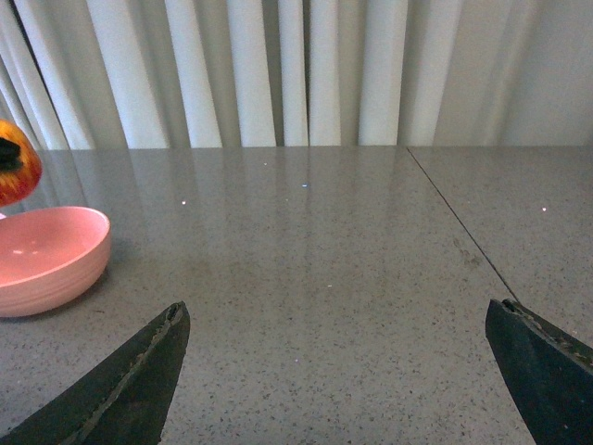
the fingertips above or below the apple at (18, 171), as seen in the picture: below
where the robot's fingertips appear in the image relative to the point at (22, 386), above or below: above
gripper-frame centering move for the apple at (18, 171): left: 0.253 m / down: 0.049 m
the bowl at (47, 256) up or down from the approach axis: down
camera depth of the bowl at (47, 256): 0.386 m
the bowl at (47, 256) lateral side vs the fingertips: left
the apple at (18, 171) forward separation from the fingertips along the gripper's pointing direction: 0.225 m
